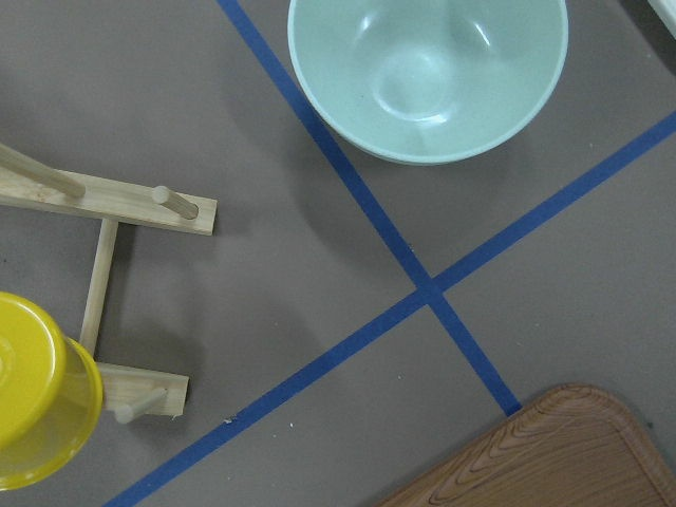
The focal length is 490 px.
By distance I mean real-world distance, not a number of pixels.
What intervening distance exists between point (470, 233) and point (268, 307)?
124mm

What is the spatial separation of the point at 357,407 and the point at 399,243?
0.315 feet

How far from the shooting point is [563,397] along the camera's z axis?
0.264 m

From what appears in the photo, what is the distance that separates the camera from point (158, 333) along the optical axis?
283 mm

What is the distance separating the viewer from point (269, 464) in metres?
0.275

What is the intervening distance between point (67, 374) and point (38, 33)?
0.224 m

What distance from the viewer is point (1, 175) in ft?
0.816

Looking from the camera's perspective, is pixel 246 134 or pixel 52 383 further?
pixel 246 134

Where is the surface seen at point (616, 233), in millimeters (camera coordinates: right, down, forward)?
(160, -12, 281)

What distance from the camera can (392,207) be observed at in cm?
28.6

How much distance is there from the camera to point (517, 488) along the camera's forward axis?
0.257 meters

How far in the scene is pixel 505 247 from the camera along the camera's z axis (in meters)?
0.282

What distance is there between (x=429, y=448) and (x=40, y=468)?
192mm

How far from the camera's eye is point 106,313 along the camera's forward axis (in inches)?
11.21

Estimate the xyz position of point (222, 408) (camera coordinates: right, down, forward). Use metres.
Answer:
(-0.066, 0.087, 0.279)

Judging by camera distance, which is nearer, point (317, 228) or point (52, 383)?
point (52, 383)

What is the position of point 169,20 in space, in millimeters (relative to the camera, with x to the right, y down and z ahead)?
(-102, -143, 297)

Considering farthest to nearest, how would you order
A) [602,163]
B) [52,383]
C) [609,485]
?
[602,163] > [609,485] > [52,383]

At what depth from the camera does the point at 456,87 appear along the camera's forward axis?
0.281 m

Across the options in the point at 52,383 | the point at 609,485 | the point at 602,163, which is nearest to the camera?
the point at 52,383

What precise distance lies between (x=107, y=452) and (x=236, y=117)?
20.7 centimetres

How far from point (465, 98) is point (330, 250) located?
0.378 ft
